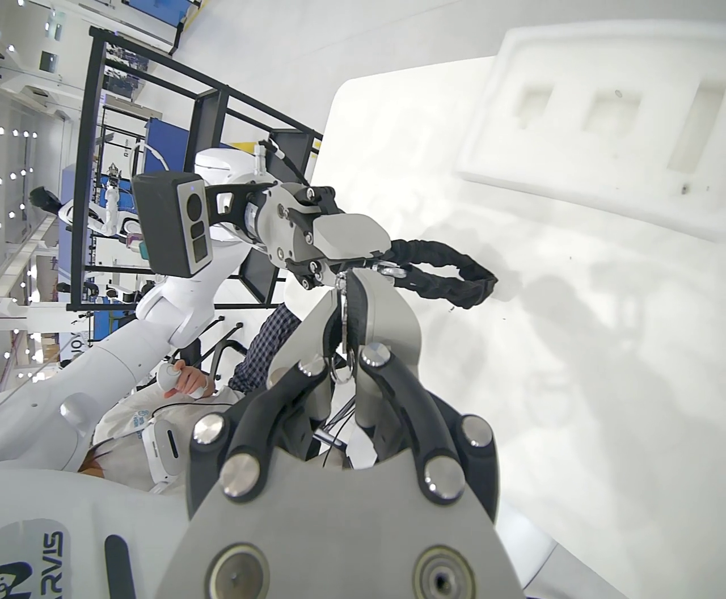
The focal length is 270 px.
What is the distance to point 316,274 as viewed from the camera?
0.220 metres

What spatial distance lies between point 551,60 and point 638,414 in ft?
1.431

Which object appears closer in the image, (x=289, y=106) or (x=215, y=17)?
(x=289, y=106)

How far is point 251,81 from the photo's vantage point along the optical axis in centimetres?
240.4

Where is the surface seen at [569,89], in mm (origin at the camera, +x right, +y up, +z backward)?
(262, 240, -302)

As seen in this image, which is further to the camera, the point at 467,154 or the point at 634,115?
the point at 467,154

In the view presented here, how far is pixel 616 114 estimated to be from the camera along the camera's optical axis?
0.895 feet

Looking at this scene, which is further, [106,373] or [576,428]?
[106,373]

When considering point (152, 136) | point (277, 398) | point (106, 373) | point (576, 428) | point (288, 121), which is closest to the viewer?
point (277, 398)

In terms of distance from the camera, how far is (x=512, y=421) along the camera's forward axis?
1.206 ft

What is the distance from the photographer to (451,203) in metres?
0.443

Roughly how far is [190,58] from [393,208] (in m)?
5.794

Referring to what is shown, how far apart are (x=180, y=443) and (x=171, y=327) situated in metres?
0.475

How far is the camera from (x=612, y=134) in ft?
0.904

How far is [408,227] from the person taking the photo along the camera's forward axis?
0.501m

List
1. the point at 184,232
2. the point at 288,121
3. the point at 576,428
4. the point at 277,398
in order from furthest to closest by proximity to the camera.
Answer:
1. the point at 288,121
2. the point at 576,428
3. the point at 184,232
4. the point at 277,398

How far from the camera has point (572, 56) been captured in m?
0.295

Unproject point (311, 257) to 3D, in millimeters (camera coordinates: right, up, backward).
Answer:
(-37, 25, -226)

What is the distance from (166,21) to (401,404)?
7173 mm

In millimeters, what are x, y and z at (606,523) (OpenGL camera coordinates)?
(303, -282, -282)

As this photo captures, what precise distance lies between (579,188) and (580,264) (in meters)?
0.092

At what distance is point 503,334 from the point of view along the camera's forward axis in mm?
381

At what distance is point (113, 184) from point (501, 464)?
324.8 cm
